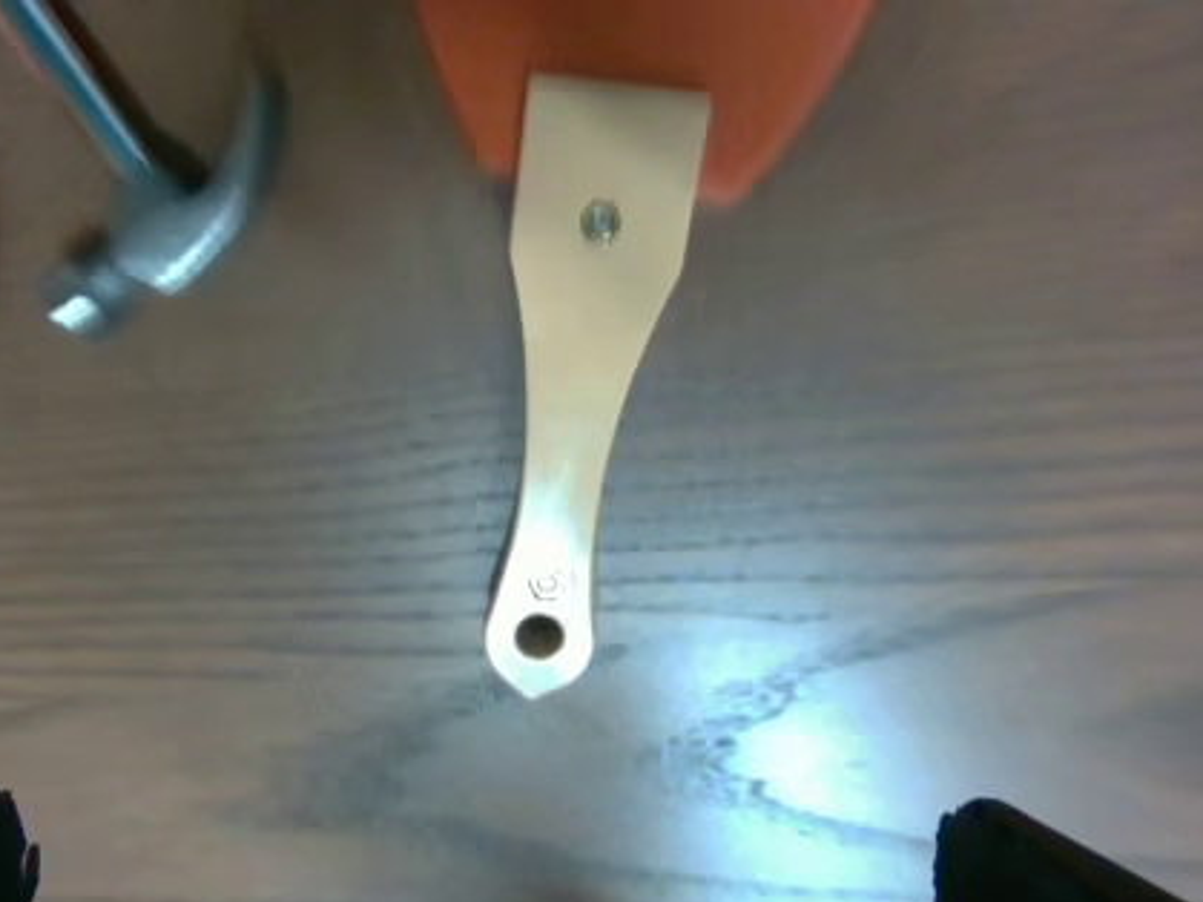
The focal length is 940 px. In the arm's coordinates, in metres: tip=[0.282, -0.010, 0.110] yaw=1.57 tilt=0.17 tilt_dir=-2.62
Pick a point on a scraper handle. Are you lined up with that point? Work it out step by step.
Scraper handle: at (561, 374)
Spot straight below the gripper: (524, 521)
Offset right in the image ≈ 0.007 m
Offset up in the image ≈ 0.032 m
Image right, in the arm's axes = (cos(yaw), sin(yaw)) = (cos(1.57), sin(1.57)) = (0.001, 1.000)
Image up, in the arm's axes = (-sin(yaw), cos(yaw)) = (-1.000, 0.001)
Move = offset right × image right + offset up × image up = 0.007 × (0.001, 1.000) + 0.032 × (-1.000, 0.001) = (-0.032, 0.007) m
Target = tip + move = (0.282, -0.010) + (-0.032, 0.007) = (0.250, -0.003) m
Length of the move = √((-0.032)² + 0.007²) = 0.033 m
Lined up (within 0.02 m)? 0.033 ≥ 0.02, so no
